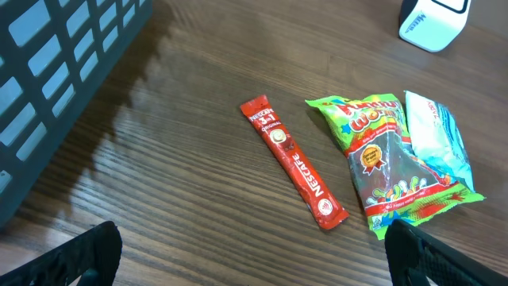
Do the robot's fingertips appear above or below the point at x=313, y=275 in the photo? above
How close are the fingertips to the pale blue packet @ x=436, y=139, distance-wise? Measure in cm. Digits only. 29.9
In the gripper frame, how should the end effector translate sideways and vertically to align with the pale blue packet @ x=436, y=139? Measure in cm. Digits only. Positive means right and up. (21.4, -5.5)
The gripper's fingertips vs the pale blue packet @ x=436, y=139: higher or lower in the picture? lower
